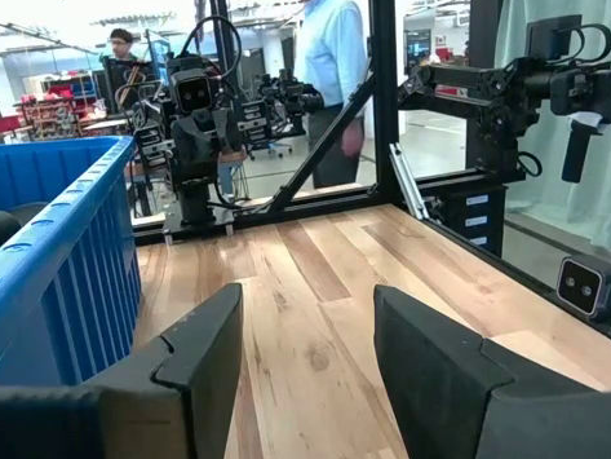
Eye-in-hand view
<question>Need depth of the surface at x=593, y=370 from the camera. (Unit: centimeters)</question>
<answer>About 34.6 cm.</answer>
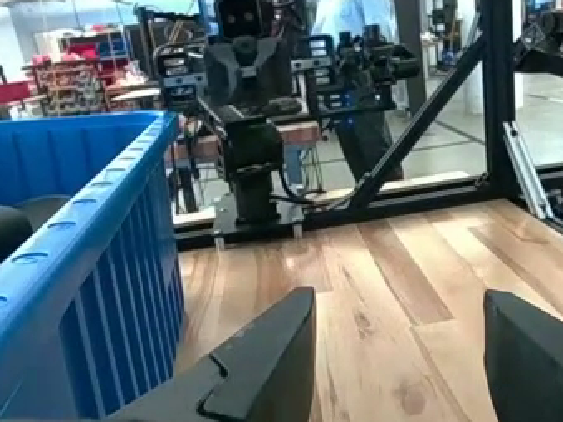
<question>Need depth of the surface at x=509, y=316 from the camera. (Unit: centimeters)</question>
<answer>About 8.7 cm.</answer>
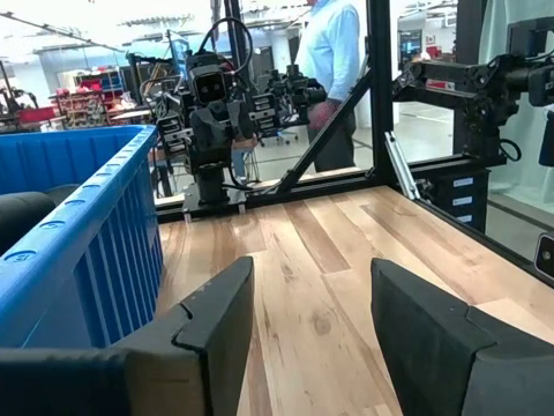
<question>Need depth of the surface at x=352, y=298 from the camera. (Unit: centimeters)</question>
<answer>About 42.2 cm.</answer>
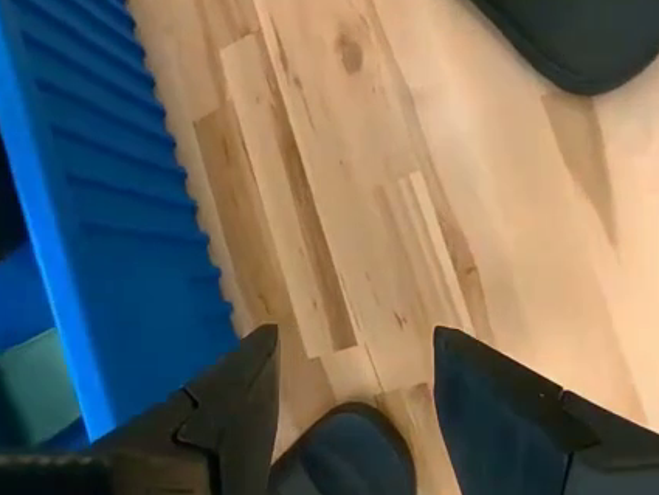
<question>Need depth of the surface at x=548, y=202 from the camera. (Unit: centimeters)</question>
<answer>About 35.3 cm.</answer>
